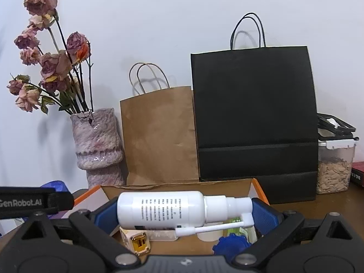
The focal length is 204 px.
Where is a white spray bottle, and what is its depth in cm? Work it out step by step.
Position in the image: (162, 210)
Endpoints: (185, 191), (186, 236)
Span in the image = sqrt((186 - 185)^2 + (236 - 191)^2) = 45 px
True span: about 2.9 cm
Distance = focal length * true span / span in the image = 204 * 2.9 / 45 = 13.1 cm
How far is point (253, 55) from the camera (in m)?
0.366
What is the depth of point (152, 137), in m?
0.492
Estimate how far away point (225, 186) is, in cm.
38.3
